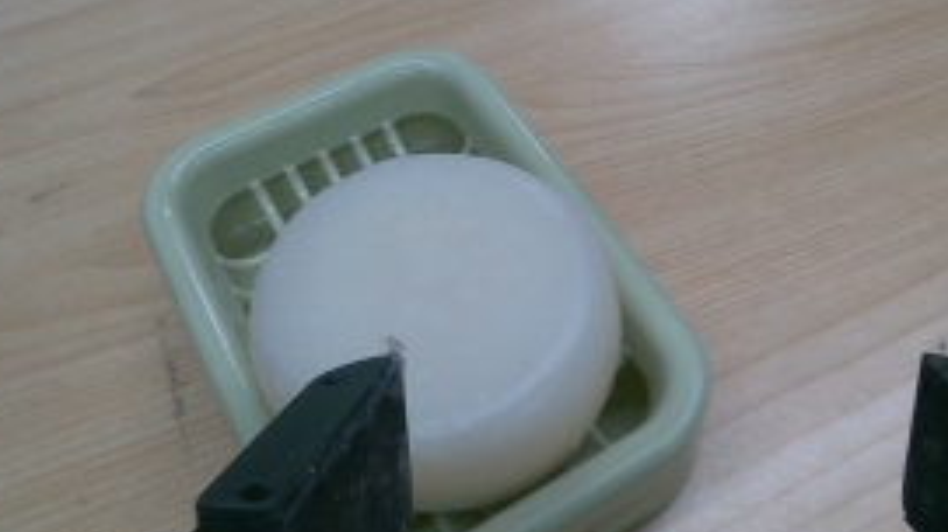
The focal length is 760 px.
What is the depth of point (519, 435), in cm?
12.7
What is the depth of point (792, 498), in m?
0.167
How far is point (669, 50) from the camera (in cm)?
22.9
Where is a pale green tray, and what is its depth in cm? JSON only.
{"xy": [414, 106], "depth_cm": 18.7}
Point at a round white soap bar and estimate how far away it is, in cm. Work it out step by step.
Pixel: (435, 264)
Opposite edges: (295, 214), (590, 420)
Size in the image = √((590 - 295)² + (420 - 214)²) = 360 px
Real size ≈ 6.8 cm
Depth = focal length × real size / size in the image = 760 × 6.8 / 360 = 14.4 cm
